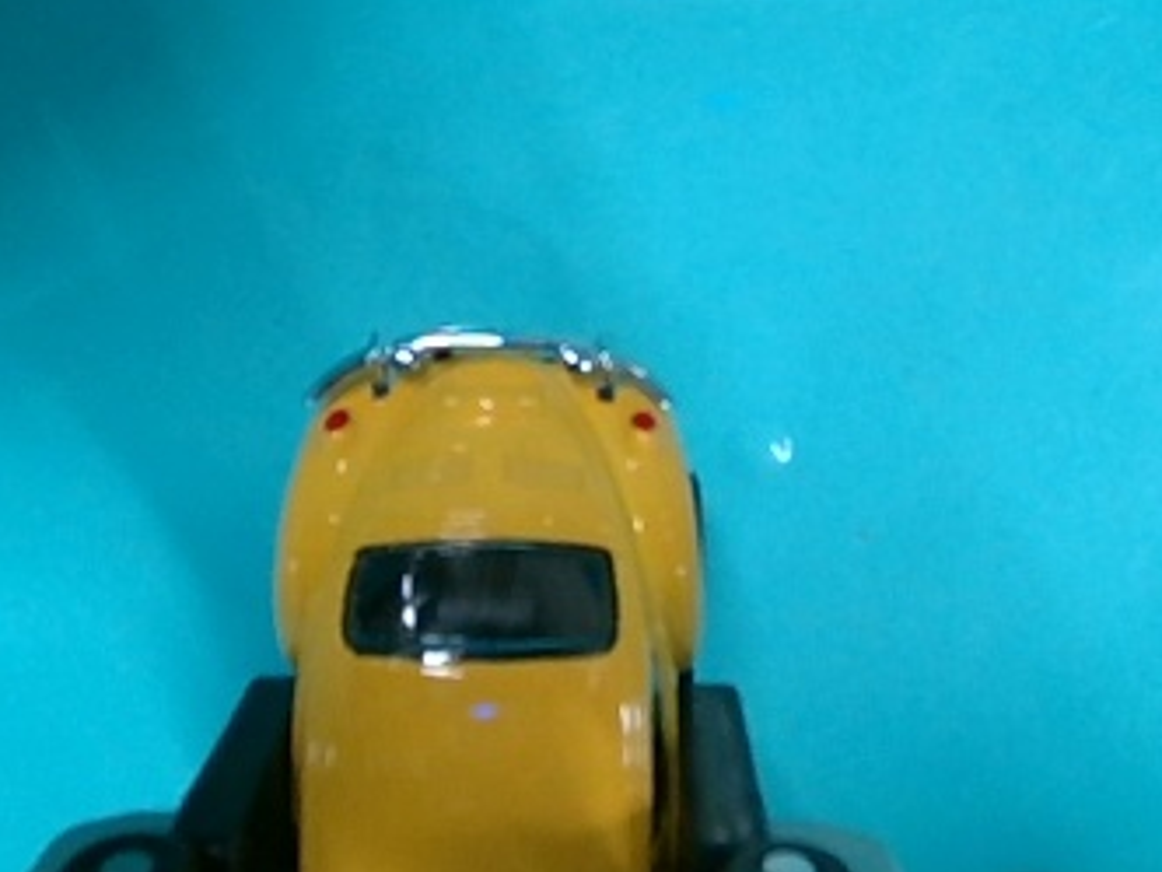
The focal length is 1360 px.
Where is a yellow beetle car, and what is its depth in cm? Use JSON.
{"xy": [491, 506], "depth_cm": 14.1}
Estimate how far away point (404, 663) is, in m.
0.135
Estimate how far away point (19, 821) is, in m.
0.214
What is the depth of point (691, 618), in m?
0.154
